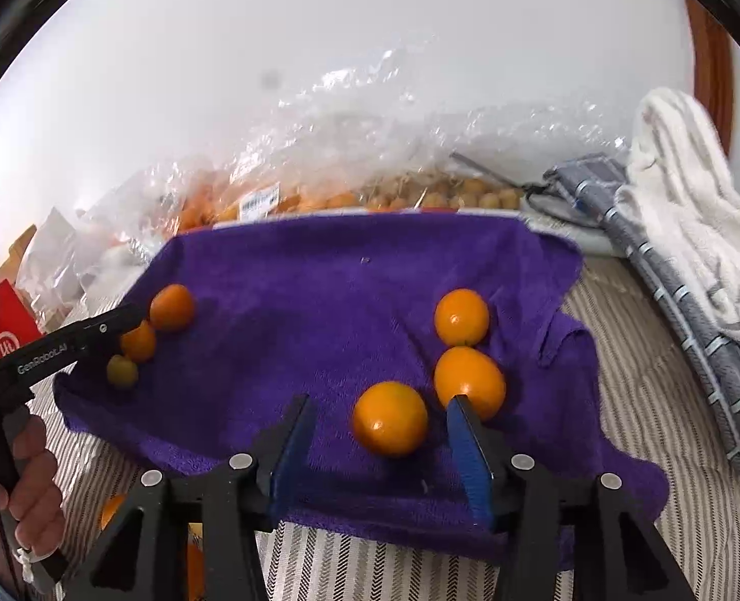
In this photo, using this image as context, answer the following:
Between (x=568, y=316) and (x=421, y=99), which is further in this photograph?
(x=421, y=99)

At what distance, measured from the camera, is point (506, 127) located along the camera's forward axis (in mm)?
227

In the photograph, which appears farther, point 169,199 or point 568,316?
point 169,199

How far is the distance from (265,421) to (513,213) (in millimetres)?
245

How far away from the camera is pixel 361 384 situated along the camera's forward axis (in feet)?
0.540

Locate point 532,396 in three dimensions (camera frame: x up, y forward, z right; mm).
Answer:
(-46, 134, 80)

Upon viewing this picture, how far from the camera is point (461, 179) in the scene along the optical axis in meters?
0.290

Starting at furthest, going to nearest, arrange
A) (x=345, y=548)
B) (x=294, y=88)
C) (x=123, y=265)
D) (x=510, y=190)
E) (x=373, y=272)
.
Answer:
(x=123, y=265), (x=294, y=88), (x=510, y=190), (x=373, y=272), (x=345, y=548)

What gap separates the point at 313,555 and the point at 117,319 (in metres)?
0.186

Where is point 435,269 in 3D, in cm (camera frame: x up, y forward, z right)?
(2.3, 22.2, 4.7)

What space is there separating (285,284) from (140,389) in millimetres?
142

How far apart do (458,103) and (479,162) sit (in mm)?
68

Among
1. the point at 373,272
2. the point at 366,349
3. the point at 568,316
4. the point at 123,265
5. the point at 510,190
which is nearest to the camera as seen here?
the point at 568,316

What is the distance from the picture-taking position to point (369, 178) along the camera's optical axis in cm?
29.6

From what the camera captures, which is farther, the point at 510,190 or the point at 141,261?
the point at 141,261

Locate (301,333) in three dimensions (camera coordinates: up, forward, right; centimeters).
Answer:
(-2.1, 20.0, -4.5)

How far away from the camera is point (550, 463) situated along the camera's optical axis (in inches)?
3.92

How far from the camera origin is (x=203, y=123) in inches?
13.83

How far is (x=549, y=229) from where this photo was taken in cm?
22.0

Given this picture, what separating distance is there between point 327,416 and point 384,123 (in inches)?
11.29

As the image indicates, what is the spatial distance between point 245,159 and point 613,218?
0.374m

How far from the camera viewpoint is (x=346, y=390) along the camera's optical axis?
16.3cm

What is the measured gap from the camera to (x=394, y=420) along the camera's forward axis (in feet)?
0.395
